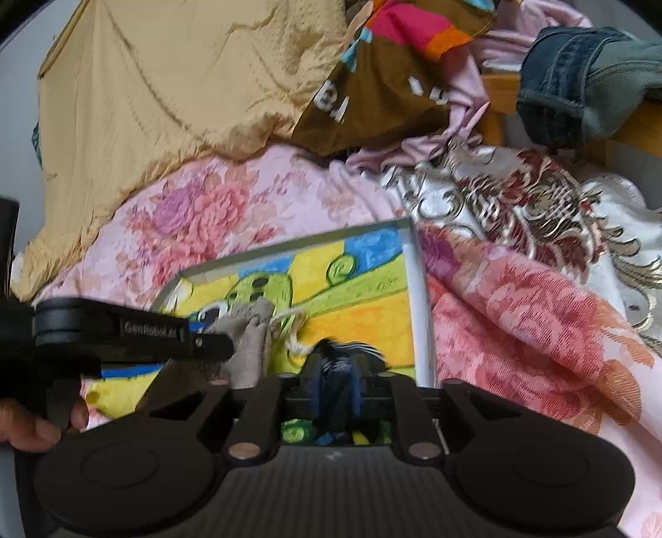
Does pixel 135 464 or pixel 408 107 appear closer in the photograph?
pixel 135 464

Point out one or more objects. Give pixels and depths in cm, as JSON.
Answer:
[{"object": "brocade cover", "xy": [516, 206], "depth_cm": 21.8}, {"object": "tray", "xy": [421, 314], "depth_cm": 25.5}]

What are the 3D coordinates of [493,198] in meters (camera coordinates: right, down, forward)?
(0.143, -0.080, 0.241)

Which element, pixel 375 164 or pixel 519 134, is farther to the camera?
pixel 375 164

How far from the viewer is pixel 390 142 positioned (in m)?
0.414

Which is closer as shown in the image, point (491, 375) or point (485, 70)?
point (491, 375)

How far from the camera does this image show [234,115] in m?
0.581

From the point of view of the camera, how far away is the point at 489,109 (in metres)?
0.344

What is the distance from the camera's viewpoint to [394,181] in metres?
0.404

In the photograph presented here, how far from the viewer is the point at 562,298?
148 mm

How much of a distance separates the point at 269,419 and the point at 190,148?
73.1 cm

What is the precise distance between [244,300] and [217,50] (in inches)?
32.15

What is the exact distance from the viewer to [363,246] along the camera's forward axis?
0.346 m

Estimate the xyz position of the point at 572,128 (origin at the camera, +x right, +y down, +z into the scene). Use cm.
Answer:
(20.6, -13.8, 17.8)

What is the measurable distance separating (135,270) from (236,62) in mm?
640

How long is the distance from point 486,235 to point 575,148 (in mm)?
134

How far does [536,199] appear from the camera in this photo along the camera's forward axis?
0.208m

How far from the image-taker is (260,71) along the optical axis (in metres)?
0.674
